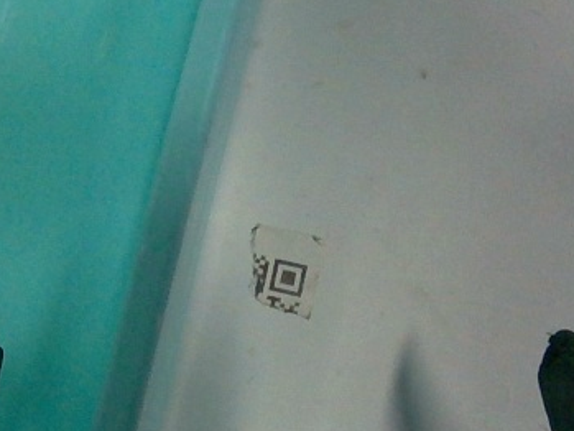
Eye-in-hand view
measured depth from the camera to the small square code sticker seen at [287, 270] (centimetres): 16.4
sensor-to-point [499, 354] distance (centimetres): 16.7
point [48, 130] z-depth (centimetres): 16.4
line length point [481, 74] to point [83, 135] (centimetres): 10.6
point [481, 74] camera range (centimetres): 18.2
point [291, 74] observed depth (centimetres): 17.7
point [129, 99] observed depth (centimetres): 16.7
